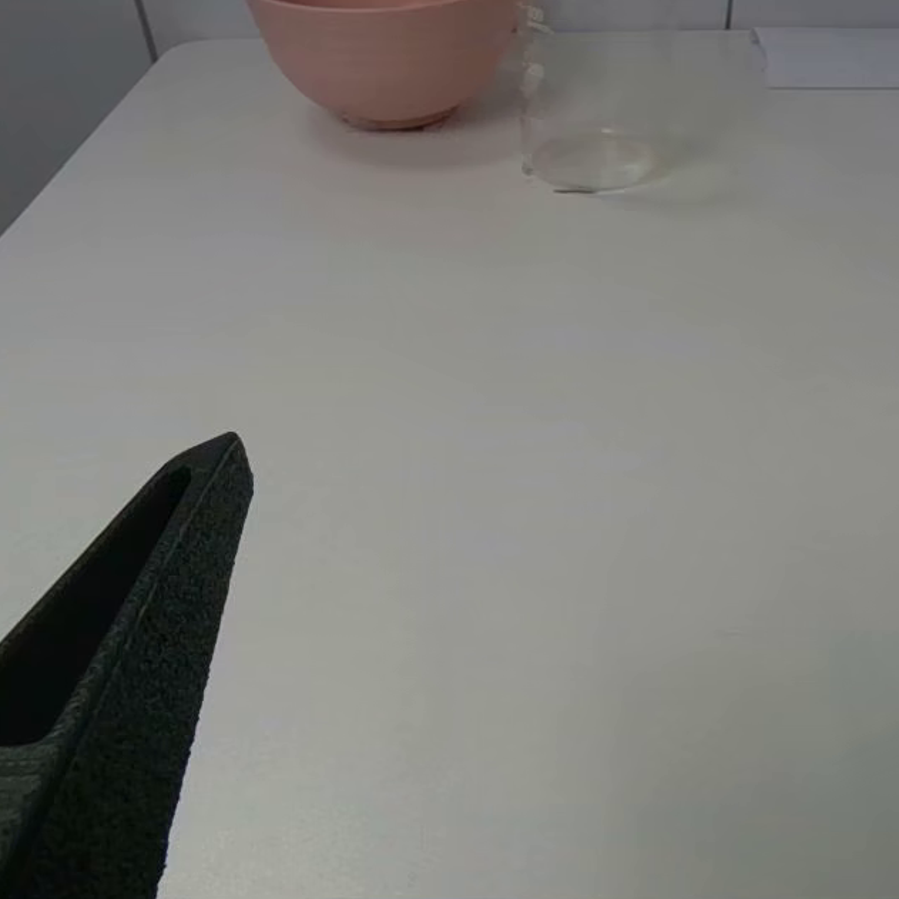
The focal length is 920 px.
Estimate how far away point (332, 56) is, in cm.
45.7
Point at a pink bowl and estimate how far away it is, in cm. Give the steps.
Pixel: (388, 49)
Edge pixels: (272, 56), (502, 56)
Span in pixels = 502 - 272 = 230 px
True span ≈ 11.9 cm
Depth = focal length × true span / span in pixels = 920 × 11.9 / 230 = 47.6 cm
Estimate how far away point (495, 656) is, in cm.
26.0
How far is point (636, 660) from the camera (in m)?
0.258
